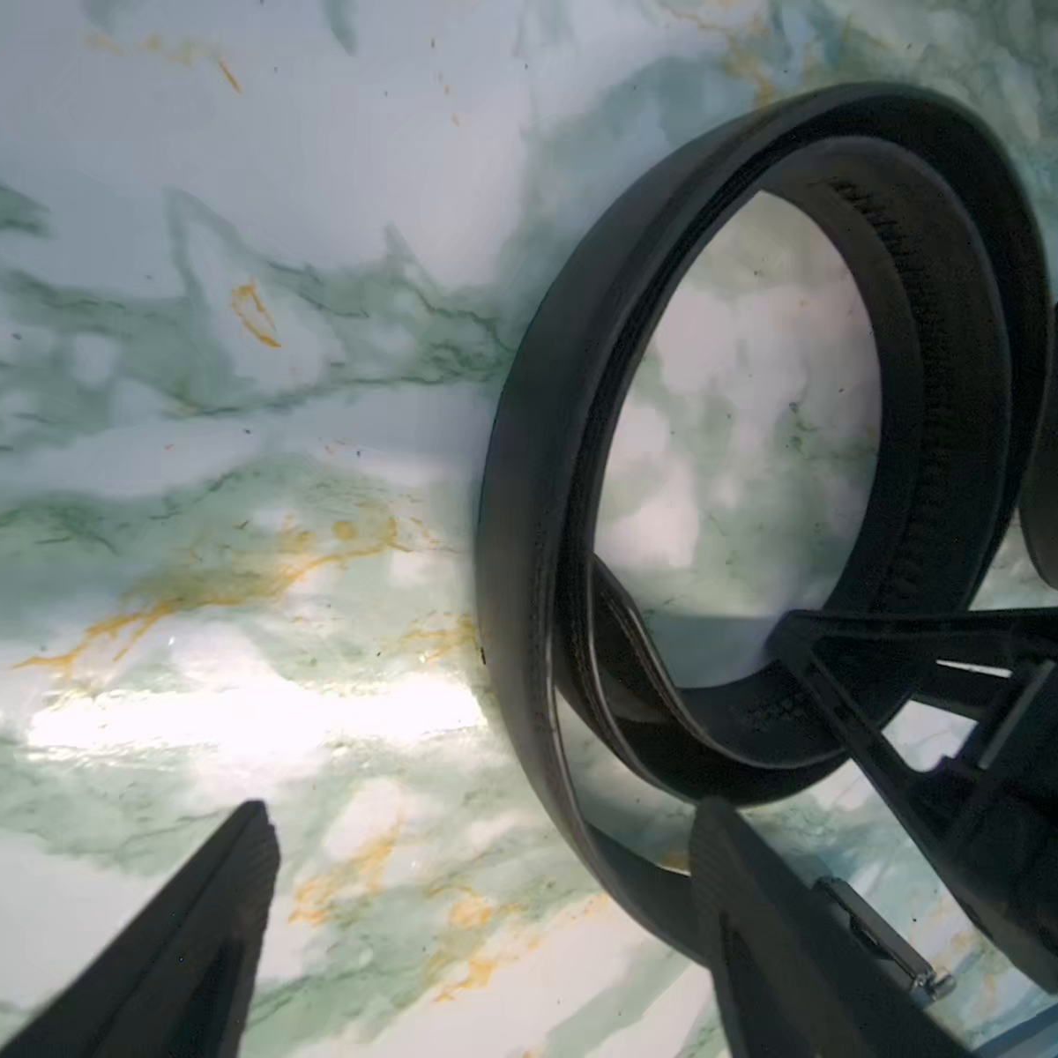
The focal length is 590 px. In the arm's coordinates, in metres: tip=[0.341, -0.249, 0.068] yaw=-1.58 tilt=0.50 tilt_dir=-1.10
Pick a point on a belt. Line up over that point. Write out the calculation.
Belt: at (881, 160)
Spot straight below the gripper: (374, 672)
Gap right in the image ~ 0.118 m
Gap up in the image ~ 0.109 m
Image right, in the arm's axes = (cos(yaw), sin(yaw)) = (cos(-1.58), sin(-1.58)) = (-0.009, -1.000)
Image up, in the arm's axes = (-sin(yaw), cos(yaw)) = (1.000, -0.009)
Move = gap right * image right + gap up * image up = 0.118 * (-0.009, -1.000) + 0.109 * (1.000, -0.009) = (0.108, -0.119) m
Target = tip + move = (0.341, -0.249) + (0.108, -0.119) = (0.449, -0.368) m
Distance to move = sqrt(0.108**2 + (-0.119)**2) = 0.161 m
Lined up before moving (within 0.02 m)? 0.161 >= 0.02, so no
